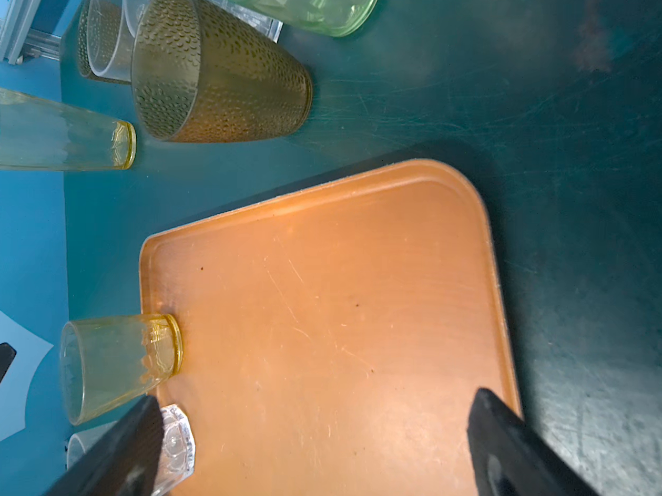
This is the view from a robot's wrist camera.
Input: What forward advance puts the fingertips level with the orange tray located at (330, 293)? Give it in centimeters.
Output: 12.4cm forward.
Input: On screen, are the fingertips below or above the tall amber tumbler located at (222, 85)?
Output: In the picture, the fingertips are below the tall amber tumbler located at (222, 85).
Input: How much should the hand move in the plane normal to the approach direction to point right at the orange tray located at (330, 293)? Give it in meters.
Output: You'd move 0.018m to the right and 0.064m down.
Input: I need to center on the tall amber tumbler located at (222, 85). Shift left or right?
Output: Left for the tall amber tumbler located at (222, 85).
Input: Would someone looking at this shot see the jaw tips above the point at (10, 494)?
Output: Yes.
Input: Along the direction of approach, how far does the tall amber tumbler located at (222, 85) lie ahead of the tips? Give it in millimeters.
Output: Estimated 130mm.
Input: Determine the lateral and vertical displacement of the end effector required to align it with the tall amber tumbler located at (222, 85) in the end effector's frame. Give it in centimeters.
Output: It's 4.1cm to the left and 5.9cm up.
